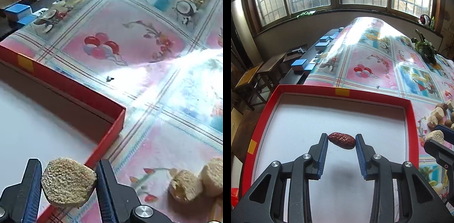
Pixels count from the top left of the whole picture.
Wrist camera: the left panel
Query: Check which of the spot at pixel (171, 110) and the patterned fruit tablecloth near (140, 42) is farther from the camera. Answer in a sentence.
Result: It's the patterned fruit tablecloth near (140, 42).
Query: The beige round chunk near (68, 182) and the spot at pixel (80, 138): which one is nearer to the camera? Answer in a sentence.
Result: The beige round chunk near (68, 182) is the nearer one.
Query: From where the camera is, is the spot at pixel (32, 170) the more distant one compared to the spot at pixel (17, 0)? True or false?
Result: False.
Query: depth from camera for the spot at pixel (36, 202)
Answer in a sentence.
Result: Its depth is about 9.4 cm.
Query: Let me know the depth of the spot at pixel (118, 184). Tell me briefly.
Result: 10.2 cm.
